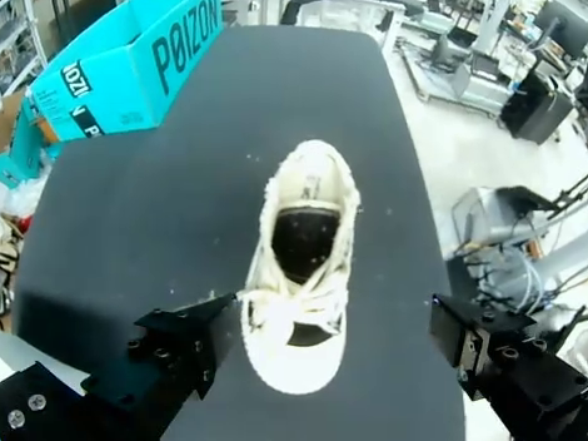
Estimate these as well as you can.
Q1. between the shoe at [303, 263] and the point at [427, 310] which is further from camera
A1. The point at [427, 310]

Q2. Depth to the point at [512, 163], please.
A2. Approx. 141.1 cm

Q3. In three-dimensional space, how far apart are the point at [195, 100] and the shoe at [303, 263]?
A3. Approx. 35.0 cm

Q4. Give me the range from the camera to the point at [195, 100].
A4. Approx. 40.2 cm

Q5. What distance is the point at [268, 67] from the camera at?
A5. Approx. 45.6 cm

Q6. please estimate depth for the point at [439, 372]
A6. Approx. 23.1 cm

